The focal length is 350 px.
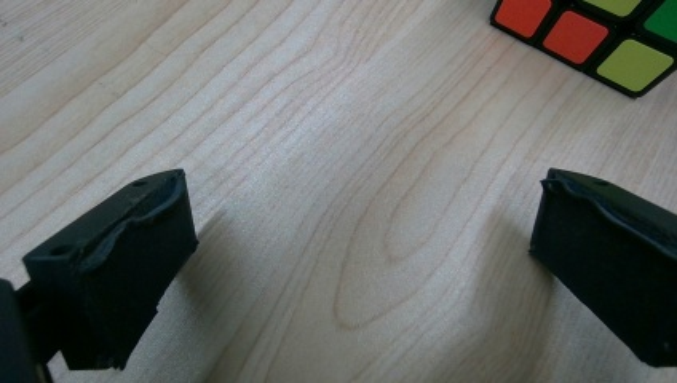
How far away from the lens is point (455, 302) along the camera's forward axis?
0.091 meters

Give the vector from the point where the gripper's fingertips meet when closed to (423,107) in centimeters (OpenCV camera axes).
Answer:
(1.8, -2.9, 0.2)

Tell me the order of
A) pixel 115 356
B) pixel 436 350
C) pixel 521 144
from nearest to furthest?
1. pixel 115 356
2. pixel 436 350
3. pixel 521 144

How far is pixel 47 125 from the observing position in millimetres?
110

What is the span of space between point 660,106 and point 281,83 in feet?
0.412

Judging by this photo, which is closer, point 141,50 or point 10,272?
point 10,272

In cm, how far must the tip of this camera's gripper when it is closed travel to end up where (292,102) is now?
4.0

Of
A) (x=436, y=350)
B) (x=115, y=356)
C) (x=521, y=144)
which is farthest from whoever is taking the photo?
(x=521, y=144)

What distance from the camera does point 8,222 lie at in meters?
0.098

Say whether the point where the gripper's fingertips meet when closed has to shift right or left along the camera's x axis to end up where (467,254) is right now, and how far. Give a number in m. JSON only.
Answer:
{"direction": "right", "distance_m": 0.026}

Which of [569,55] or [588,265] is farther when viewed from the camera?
[569,55]

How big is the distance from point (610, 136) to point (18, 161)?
185 mm

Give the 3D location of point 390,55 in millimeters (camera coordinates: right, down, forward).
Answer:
(18, -48, 122)

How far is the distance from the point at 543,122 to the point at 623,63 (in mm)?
30

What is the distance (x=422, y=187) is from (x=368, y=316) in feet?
0.131

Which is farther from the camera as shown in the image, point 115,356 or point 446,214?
point 446,214

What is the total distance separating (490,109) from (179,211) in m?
0.098

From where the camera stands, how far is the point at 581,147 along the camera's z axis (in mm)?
108

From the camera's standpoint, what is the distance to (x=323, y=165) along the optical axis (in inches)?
4.15

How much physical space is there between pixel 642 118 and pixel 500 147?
4.9 centimetres

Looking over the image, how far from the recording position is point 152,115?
112 millimetres

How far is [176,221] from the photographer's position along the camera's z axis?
0.076 m

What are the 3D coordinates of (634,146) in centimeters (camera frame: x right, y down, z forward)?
(9.3, -1.4, 10.8)

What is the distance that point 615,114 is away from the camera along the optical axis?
0.113 meters

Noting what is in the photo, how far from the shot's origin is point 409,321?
0.291ft

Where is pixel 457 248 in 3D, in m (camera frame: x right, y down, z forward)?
(0.033, 0.016, 0.096)

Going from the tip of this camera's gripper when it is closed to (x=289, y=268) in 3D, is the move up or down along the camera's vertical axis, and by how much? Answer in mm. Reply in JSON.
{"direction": "down", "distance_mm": 19}
